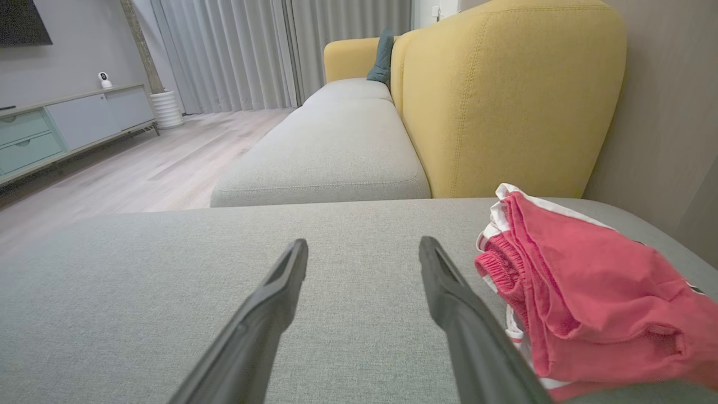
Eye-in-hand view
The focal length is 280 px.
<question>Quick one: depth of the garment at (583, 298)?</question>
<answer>Approximately 19.1 centimetres.</answer>
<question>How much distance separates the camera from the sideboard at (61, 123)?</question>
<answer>Roughly 183.4 centimetres.</answer>
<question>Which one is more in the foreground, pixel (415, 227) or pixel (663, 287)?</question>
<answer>Pixel (663, 287) is closer to the camera.</answer>
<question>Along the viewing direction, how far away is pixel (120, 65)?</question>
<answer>265.4 centimetres from the camera.</answer>
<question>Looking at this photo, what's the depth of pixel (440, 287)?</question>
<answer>Approximately 8.3 centimetres.</answer>
